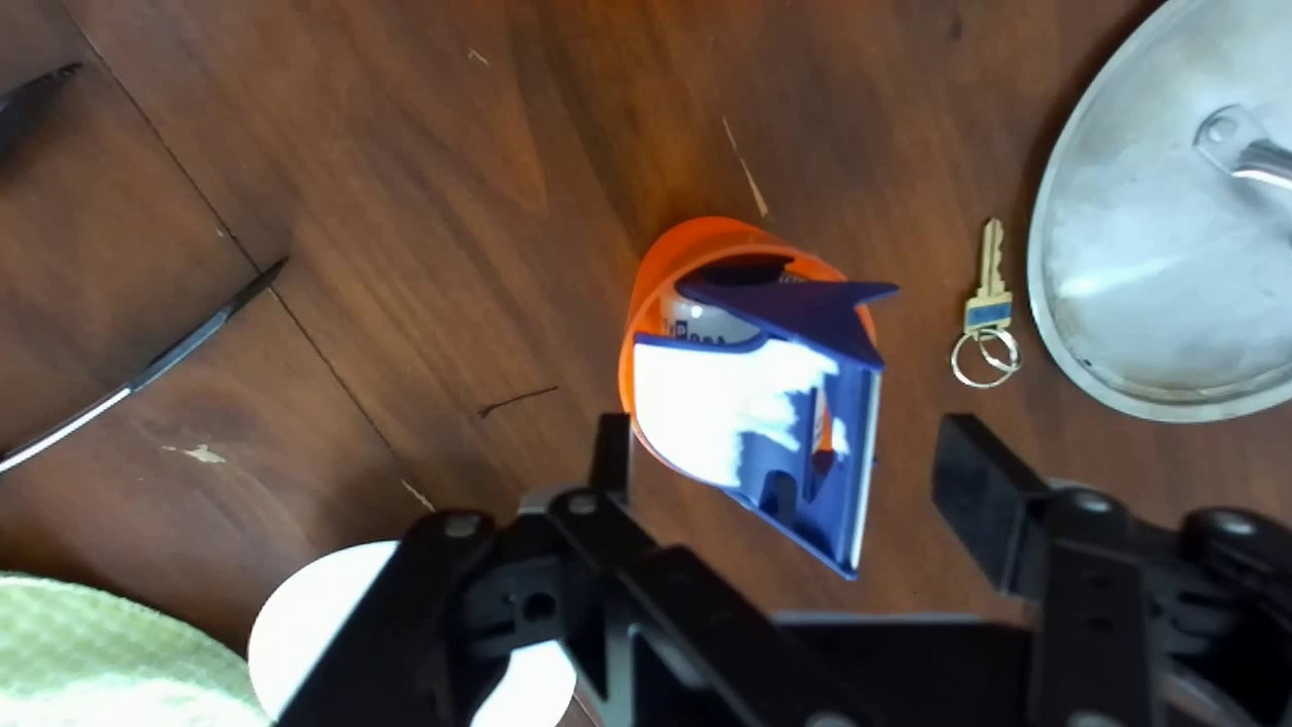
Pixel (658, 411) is 94 mm above the table.
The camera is 272 mm above the table.
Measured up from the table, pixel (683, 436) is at 100 mm.
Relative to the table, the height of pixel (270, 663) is 31 mm.
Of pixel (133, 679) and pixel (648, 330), pixel (133, 679) is lower.
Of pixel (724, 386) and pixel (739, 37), pixel (724, 386) is higher.
